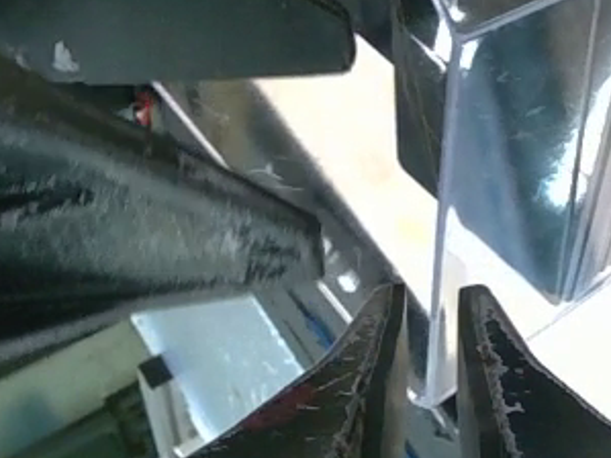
- Depth reading at point (201, 456)? No need to be exact.
- 8 centimeters
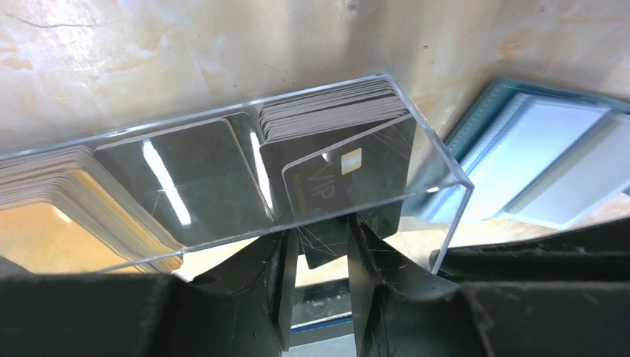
- Depth reading at point (346, 338)? No need to be exact.
- 40 centimeters
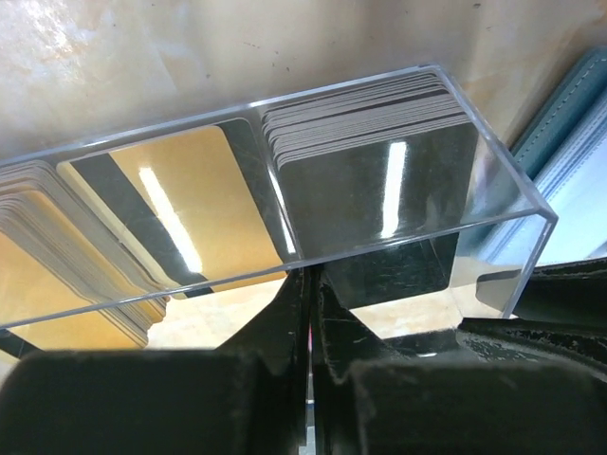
- Depth reading at point (199, 97)? No need to be exact.
- 12 centimeters
